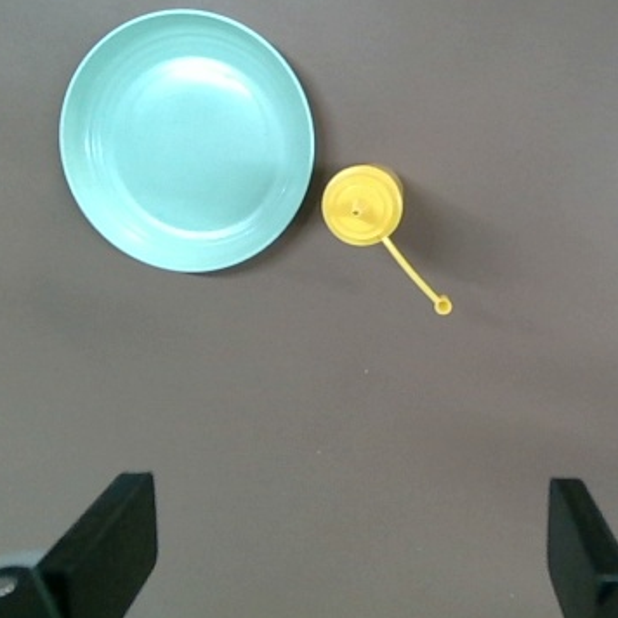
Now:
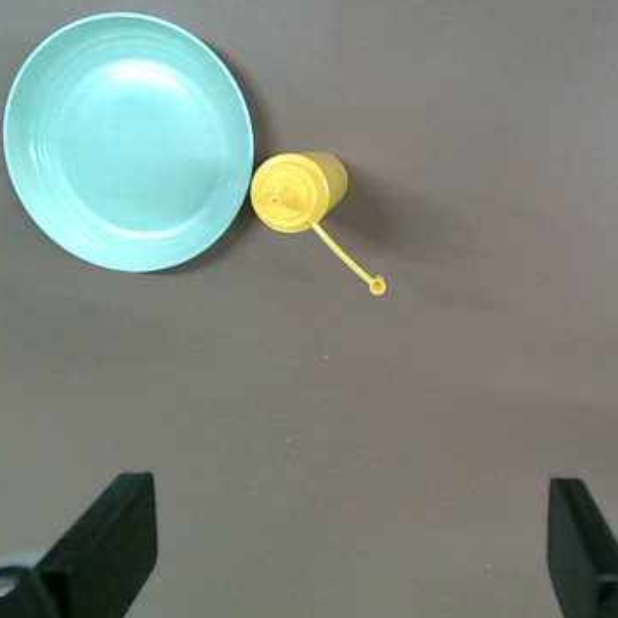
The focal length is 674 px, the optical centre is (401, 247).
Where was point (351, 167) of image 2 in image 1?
[408, 182]
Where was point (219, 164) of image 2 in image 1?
[275, 168]
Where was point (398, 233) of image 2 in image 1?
[450, 251]
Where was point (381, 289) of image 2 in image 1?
[446, 308]
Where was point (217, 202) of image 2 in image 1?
[270, 207]
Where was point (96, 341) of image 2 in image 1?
[133, 338]
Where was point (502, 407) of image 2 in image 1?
[540, 434]
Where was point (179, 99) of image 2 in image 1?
[240, 101]
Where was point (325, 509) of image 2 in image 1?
[351, 525]
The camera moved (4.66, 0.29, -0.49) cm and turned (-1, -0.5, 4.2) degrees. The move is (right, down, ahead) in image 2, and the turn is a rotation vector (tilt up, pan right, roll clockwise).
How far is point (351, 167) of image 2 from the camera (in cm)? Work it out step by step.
Match in image 1: (408, 182)
Lens distortion: small
Corrected for the turn = (408, 182) rotated by (1, 0.5, -4.2) degrees = (409, 170)
Parallax in x = 409 − 351 = 58 px
Pixels from centre = 409 − 401 = 8 px
Depth = (focal length × move right − pixels from centre × move ahead) ÷ parallax = (674 × 4.66 − 8 × (-0.49)) ÷ 58 = (3140.84 − (-3.92)) ÷ 58 = 3144.76 ÷ 58 = 54.2 cm
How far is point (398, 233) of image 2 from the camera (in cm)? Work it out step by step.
Match in image 1: (450, 251)
Lens distortion: small
Corrected for the turn = (450, 251) rotated by (1, 0.5, -4.2) degrees = (456, 235)
Parallax in x = 456 − 398 = 58 px
Pixels from centre = 456 − 401 = 55 px
Depth = (focal length × move right − pixels from centre × move ahead) ÷ parallax = (674 × 4.66 − 55 × (-0.49)) ÷ 58 = (3140.84 − (-26.95)) ÷ 58 = 3167.79 ÷ 58 = 54.6 cm
